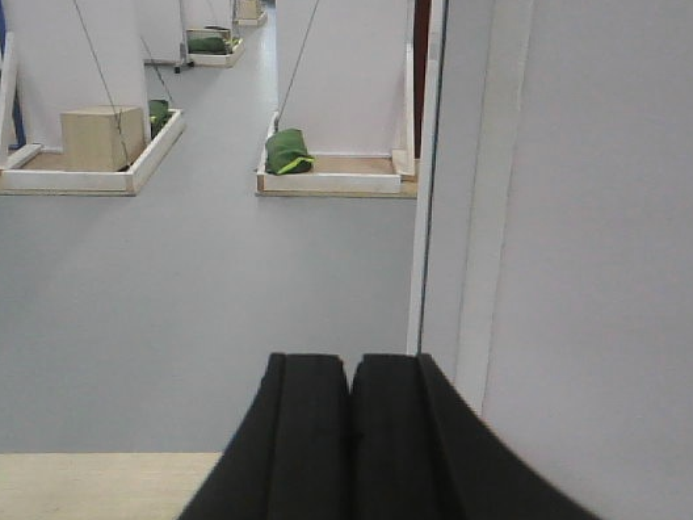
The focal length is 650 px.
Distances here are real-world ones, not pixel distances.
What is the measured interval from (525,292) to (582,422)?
15.3cm

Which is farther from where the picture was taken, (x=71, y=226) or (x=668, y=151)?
(x=71, y=226)

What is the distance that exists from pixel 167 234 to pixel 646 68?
2.037 metres

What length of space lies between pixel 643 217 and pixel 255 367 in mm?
1244

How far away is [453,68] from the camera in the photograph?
458mm

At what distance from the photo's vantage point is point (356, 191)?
267.1 centimetres

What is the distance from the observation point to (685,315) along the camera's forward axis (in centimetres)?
56.8

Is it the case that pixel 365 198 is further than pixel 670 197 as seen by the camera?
Yes

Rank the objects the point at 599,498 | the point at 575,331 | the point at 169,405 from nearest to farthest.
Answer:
the point at 575,331, the point at 599,498, the point at 169,405

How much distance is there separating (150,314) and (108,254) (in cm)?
44.6

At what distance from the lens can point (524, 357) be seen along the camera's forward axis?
57.8 centimetres

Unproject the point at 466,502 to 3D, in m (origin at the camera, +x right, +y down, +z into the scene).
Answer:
(0.013, 0.027, 0.074)

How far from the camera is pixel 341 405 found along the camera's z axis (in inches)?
3.82

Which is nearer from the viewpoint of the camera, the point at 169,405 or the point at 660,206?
the point at 660,206

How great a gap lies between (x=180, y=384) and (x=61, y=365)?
312mm

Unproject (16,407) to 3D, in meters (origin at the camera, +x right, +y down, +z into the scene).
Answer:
(-0.729, 0.326, 1.491)

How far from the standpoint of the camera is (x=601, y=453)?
62.9 cm

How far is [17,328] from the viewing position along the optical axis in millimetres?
1780

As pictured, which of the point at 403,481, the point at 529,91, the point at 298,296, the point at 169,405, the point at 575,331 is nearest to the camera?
the point at 403,481

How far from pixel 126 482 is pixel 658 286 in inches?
41.65

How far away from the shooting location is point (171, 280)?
2.017 metres

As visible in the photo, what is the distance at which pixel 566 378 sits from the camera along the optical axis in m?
0.590

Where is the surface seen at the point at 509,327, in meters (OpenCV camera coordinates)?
(0.140, 0.057, 0.563)
